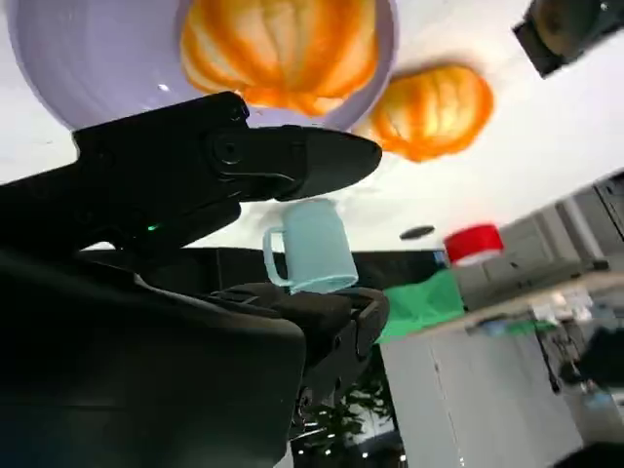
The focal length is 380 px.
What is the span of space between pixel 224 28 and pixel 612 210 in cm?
174.3

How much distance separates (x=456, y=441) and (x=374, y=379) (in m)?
2.087

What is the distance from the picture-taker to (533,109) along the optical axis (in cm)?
34.0

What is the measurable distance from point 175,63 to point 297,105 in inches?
3.17

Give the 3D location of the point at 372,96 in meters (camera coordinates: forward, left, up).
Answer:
(0.246, -0.039, 0.091)

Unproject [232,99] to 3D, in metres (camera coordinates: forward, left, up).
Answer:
(0.081, 0.017, 0.029)

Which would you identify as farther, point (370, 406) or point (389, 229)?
point (370, 406)

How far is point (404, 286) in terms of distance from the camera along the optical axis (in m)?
0.951

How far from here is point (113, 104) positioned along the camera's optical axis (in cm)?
23.2

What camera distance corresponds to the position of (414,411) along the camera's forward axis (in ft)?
8.000

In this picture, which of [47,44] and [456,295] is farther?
[456,295]

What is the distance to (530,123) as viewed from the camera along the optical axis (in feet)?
1.181

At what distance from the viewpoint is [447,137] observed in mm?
286

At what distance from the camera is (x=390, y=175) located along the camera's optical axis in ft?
1.350

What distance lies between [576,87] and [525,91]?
4.9cm

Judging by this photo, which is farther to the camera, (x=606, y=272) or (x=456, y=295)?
(x=606, y=272)

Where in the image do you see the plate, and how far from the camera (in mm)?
(87,58), 201 mm

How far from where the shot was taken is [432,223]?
581 mm
